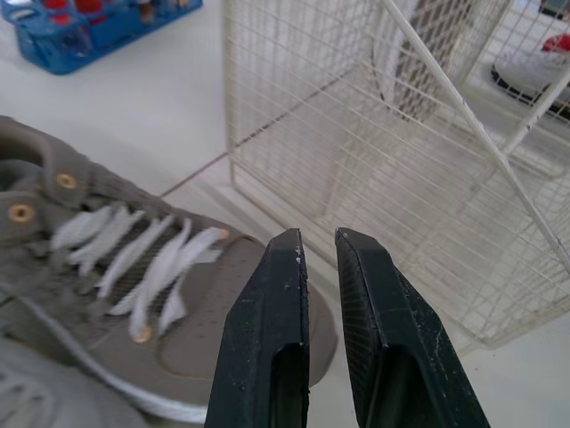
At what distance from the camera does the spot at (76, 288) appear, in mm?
160
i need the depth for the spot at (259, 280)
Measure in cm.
7.2
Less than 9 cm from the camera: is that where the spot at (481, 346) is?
no
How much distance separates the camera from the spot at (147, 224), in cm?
18.0
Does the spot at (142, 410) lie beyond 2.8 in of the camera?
yes
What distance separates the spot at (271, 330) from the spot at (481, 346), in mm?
204
